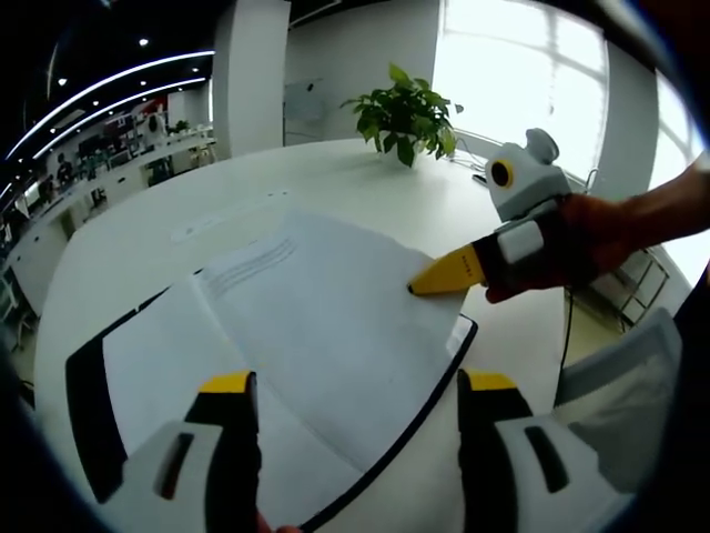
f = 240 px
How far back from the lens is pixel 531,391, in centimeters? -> 16.8
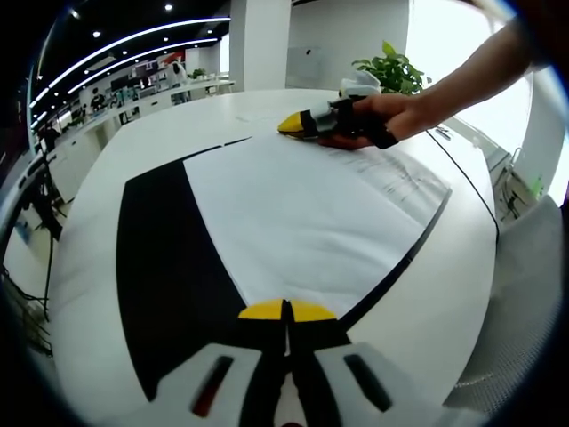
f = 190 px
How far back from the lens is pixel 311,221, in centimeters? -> 17.3
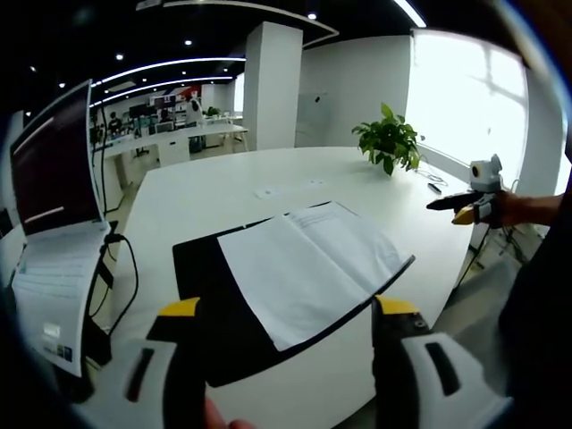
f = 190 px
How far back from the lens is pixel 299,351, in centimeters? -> 21.5
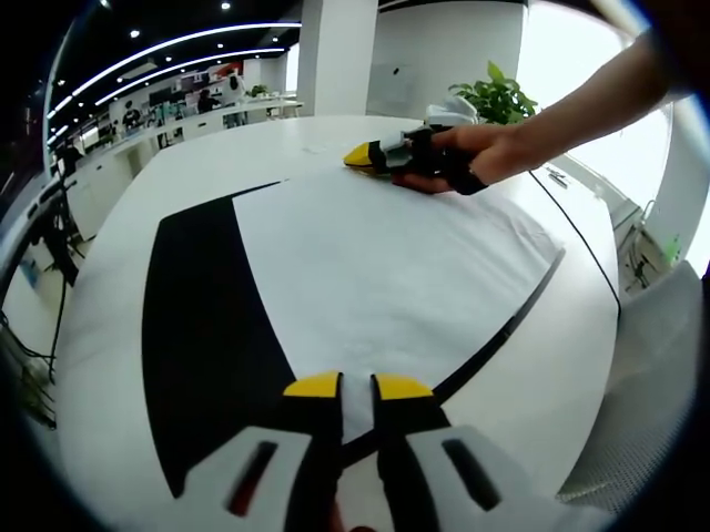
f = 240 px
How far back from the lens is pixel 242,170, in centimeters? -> 34.4
